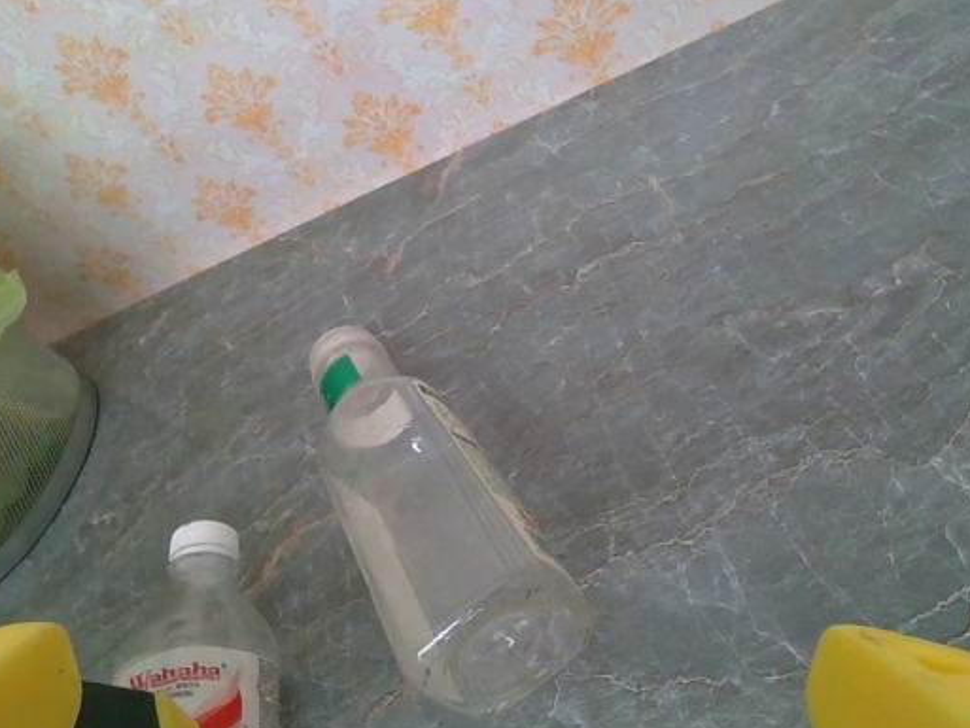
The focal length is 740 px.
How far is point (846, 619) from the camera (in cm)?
23.3
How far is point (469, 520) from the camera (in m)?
0.248
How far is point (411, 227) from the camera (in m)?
0.479
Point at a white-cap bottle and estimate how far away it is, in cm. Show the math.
Position in the image: (203, 647)
Edges: (114, 681), (278, 678)
Size in pixels = √((278 − 114)² + (681 − 678)²) = 164 px
Real size ≈ 6.5 cm
Depth = focal length × real size / size in pixels = 740 × 6.5 / 164 = 29.3 cm
